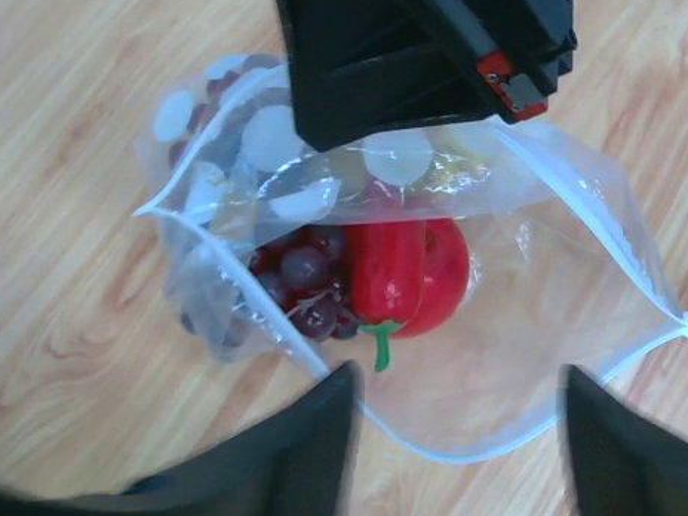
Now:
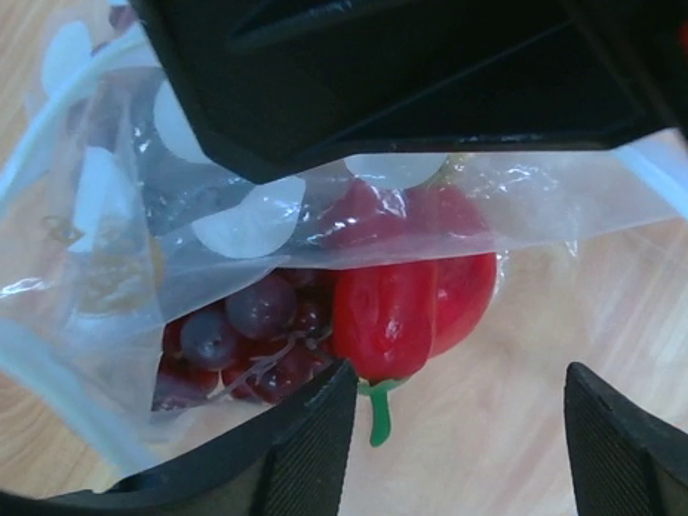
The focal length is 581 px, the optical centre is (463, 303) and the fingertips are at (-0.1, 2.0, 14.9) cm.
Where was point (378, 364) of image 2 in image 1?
[382, 309]
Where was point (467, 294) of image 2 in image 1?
[448, 283]
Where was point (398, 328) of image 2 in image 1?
[395, 288]
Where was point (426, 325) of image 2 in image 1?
[415, 289]
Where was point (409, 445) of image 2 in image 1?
[404, 414]
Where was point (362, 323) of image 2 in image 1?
[372, 281]
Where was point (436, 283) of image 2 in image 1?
[423, 265]
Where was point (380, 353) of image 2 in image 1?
[383, 301]
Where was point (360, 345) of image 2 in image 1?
[370, 296]
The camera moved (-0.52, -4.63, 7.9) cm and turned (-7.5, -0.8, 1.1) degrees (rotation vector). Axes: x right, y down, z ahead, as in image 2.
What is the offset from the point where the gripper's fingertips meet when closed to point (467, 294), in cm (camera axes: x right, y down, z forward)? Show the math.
In image 1: (448, 283)
Lens distortion: small
Corrected for the turn = (448, 283) rotated by (7.5, 0.8, -1.1) degrees = (455, 206)
Shift in y = 206 - 294 = -88 px
Pixels from centre = 206 - 303 = -97 px
Depth = (focal length * move down - pixels from centre * move ahead) / shift = (581 * (-4.63) - (-97) * 7.9) / (-88) = (-2690.03 - (-766.3)) / (-88) = -1923.73 / (-88) = 21.9 cm
Right of the camera = (x - centre x) * depth / focal length = (467 - 463) * 21.9 / 581 = 0.2 cm
Down from the camera = (y - centre y) * depth / focal length = (294 - 303) * 21.9 / 581 = -0.3 cm
Offset = (right, down, depth) - fingertips = (0.2, -0.3, 21.9) - (-0.1, 2.0, 14.9) = (0.3, -2.3, 7.0) cm
Would the fingertips close on that exact spot? no
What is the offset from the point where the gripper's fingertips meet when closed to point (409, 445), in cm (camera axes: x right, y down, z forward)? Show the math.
In image 1: (404, 414)
Lens distortion: small
Corrected for the turn = (404, 414) rotated by (7.5, 0.8, -1.1) degrees = (414, 338)
Shift in y = 338 - 445 = -107 px
Pixels from centre = 338 - 303 = 35 px
Depth = (focal length * move down - pixels from centre * move ahead) / shift = (581 * (-4.63) - 35 * 7.9) / (-107) = (-2690.03 - 276.5) / (-107) = -2966.53 / (-107) = 27.7 cm
Right of the camera = (x - centre x) * depth / focal length = (409 - 463) * 27.7 / 581 = -2.6 cm
Down from the camera = (y - centre y) * depth / focal length = (445 - 303) * 27.7 / 581 = 6.8 cm
Offset = (right, down, depth) - fingertips = (-2.6, 6.8, 27.7) - (-0.1, 2.0, 14.9) = (-2.5, 4.8, 12.8) cm
Would the fingertips close on that exact spot? no
